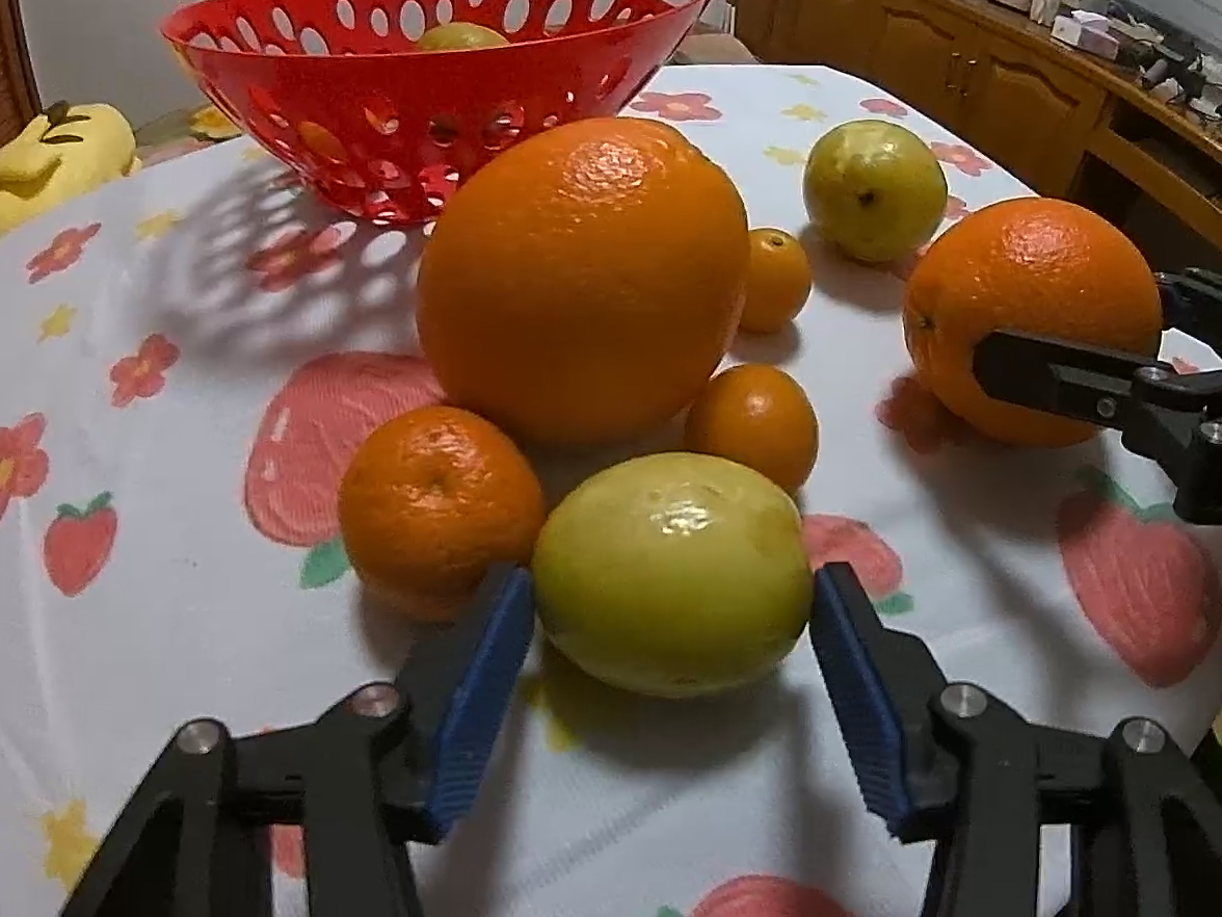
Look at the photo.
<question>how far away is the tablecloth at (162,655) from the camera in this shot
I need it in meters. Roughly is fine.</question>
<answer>Its depth is about 0.11 m.</answer>
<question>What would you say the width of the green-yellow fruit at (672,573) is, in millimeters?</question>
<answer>My estimate is 50 mm.</answer>
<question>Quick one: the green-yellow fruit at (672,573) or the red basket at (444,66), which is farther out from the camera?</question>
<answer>The more distant is the red basket.</answer>
